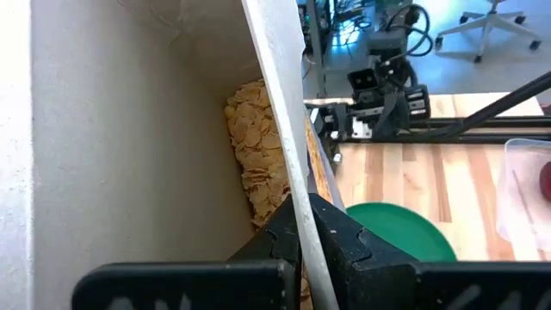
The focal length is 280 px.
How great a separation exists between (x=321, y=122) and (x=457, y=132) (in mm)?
349

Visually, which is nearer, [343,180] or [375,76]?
[375,76]

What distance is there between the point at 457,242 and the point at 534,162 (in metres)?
0.260

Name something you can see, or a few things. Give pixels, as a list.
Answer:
- box (288, 186)

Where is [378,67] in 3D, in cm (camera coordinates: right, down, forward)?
(17.2, -15.6, 47.8)

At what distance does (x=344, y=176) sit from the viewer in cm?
69.5

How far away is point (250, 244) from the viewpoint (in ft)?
0.215

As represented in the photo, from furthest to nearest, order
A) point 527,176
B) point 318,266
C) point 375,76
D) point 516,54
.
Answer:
1. point 516,54
2. point 527,176
3. point 375,76
4. point 318,266

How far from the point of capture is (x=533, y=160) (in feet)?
1.939

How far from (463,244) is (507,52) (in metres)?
2.277

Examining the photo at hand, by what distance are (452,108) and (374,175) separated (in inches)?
11.90

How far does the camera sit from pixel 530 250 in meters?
0.489

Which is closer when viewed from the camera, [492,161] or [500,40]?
[492,161]

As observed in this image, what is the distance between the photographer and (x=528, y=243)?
495mm

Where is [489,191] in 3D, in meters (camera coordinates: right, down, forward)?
(0.443, 0.071, 0.579)

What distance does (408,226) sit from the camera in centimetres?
54.7

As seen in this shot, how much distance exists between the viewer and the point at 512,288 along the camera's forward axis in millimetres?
36

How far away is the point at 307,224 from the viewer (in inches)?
2.88
